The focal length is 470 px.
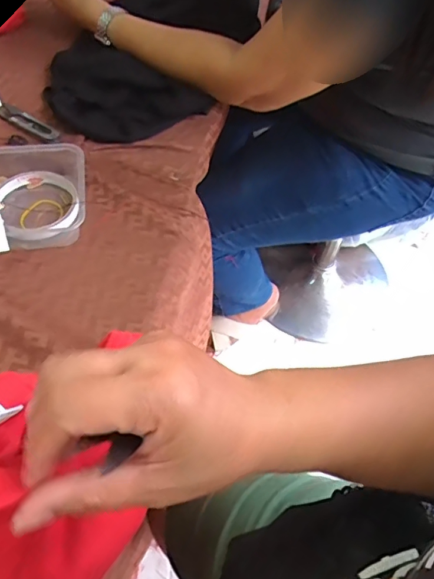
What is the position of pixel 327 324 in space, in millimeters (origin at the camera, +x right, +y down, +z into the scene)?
(282, 90, 1192)

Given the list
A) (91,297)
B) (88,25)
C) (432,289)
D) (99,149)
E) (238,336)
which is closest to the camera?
(91,297)

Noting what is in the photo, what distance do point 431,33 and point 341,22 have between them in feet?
0.450

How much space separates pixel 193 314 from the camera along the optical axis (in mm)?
543

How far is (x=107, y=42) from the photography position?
621 mm

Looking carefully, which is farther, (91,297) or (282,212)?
(282,212)

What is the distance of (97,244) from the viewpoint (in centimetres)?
46.5

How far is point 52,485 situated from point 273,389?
113mm

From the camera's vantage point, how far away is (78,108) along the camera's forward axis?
557 millimetres

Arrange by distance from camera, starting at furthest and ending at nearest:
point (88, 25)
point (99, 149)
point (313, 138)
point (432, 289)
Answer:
point (432, 289), point (313, 138), point (88, 25), point (99, 149)

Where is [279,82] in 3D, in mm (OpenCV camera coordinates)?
(74, -242, 537)

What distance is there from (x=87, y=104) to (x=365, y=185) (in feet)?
1.335

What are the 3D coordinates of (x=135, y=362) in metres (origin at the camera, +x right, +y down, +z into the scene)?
(-0.034, 0.030, 0.199)

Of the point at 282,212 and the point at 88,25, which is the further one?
the point at 282,212

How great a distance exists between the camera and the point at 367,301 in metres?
1.254

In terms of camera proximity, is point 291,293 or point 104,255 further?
point 291,293

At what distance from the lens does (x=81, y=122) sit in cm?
55.1

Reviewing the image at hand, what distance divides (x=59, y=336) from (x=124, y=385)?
22.7cm

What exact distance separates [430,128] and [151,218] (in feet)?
1.368

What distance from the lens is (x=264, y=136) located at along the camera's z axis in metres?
0.727

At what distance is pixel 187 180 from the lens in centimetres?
52.5

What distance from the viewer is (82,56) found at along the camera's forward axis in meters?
0.612

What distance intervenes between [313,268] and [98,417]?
1.094 m
